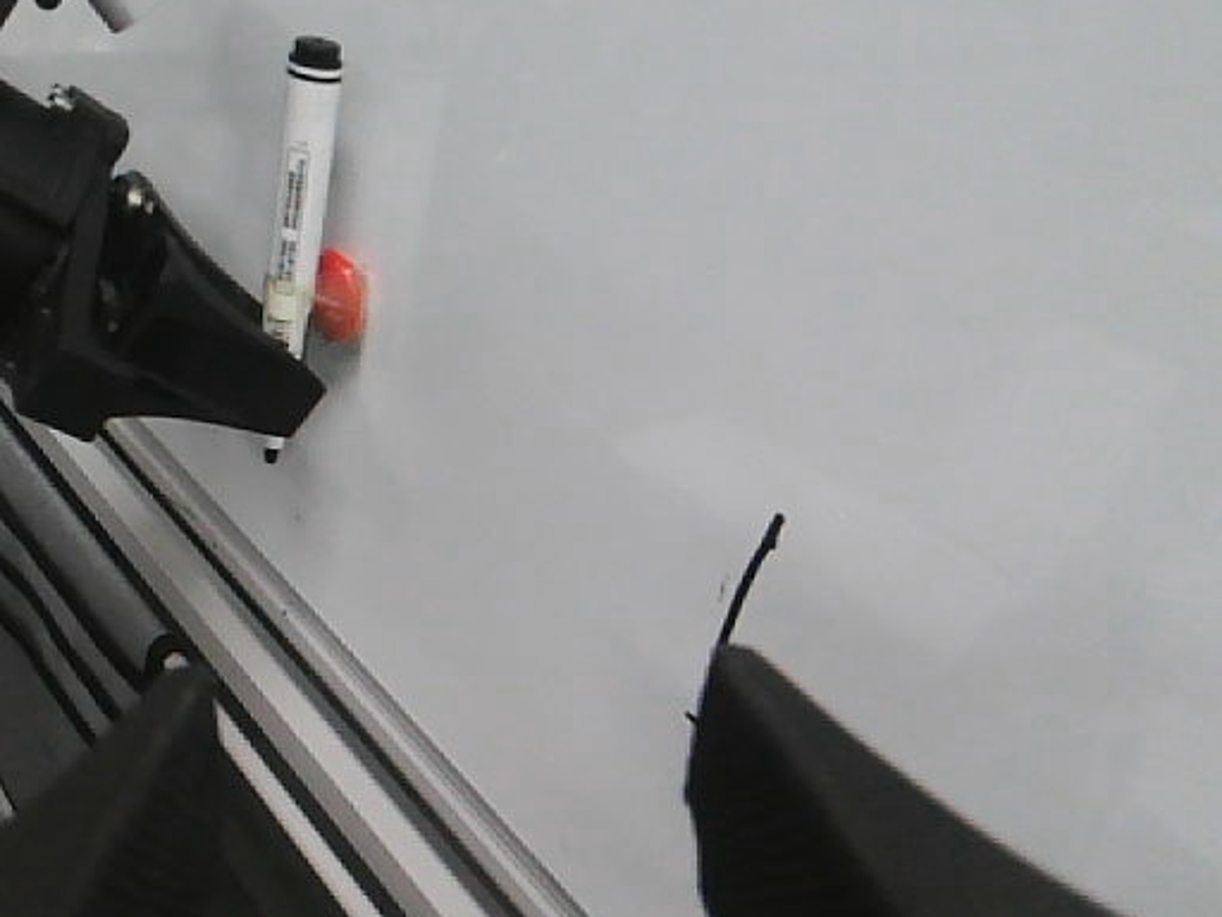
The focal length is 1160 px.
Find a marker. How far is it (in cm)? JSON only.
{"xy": [318, 58], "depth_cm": 31.5}
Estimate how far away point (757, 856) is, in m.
0.10
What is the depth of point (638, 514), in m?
0.29
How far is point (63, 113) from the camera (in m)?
0.31
